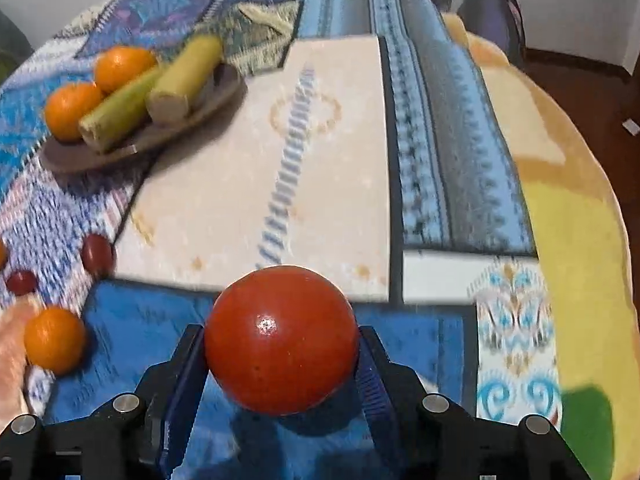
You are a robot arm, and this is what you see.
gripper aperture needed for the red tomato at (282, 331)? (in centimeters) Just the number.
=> 5
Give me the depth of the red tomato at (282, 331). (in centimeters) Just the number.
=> 10
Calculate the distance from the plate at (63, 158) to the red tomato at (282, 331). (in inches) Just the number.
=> 11
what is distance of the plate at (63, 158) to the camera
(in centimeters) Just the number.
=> 27
